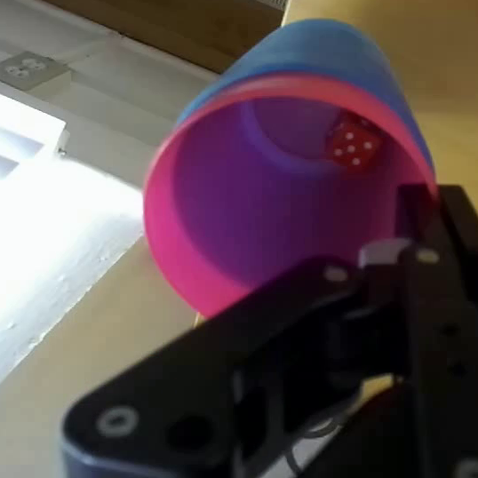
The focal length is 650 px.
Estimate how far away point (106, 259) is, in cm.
59.4
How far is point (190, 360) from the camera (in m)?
0.10
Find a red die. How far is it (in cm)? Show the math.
Pixel: (354, 138)
Endpoints: (332, 130), (375, 155)
Size in the image = √((375 - 332)² + (155 - 130)²) = 50 px
Real size ≈ 2.0 cm
Depth = focal length · real size / size in the image = 650 · 2.0 / 50 = 26.0 cm
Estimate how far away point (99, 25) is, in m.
1.25
